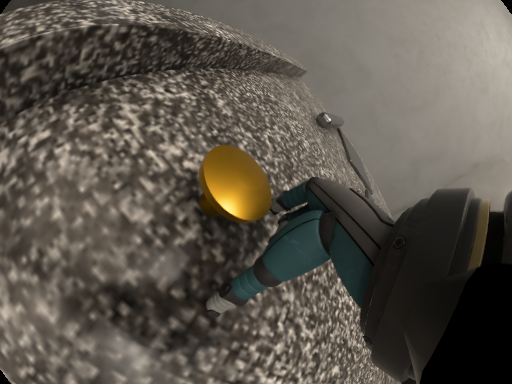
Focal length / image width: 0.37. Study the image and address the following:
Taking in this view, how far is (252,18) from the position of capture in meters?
1.477

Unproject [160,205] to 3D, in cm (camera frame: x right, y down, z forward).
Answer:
(-6.5, 0.9, 11.6)

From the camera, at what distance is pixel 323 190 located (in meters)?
0.093

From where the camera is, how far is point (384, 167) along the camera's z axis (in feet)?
6.100

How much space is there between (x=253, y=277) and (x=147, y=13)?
25.2 cm

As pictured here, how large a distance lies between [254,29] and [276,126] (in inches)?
83.49

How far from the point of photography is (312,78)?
1.682 metres

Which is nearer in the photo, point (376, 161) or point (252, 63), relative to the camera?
point (252, 63)

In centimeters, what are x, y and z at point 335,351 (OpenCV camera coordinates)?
(9.9, 19.8, 15.8)

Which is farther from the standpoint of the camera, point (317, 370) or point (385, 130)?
point (385, 130)

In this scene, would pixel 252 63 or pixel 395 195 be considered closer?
pixel 252 63

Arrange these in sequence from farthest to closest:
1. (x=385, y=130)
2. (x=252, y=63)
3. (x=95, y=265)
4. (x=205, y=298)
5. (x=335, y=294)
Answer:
(x=385, y=130) > (x=252, y=63) > (x=335, y=294) > (x=205, y=298) > (x=95, y=265)

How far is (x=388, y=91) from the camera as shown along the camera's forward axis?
1.414m

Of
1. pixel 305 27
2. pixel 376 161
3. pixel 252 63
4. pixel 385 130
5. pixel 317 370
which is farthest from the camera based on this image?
pixel 376 161

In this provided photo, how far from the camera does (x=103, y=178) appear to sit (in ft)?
0.306

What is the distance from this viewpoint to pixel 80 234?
7.1 centimetres

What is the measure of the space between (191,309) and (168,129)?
14.4 centimetres

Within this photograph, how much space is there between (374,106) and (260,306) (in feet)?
7.063

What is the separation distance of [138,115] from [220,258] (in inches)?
5.40

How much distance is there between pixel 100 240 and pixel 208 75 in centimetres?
26.0

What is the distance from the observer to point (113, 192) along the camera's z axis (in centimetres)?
9.5

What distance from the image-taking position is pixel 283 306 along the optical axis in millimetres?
146

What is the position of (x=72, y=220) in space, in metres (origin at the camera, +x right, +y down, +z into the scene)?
(-0.104, 0.016, 0.069)
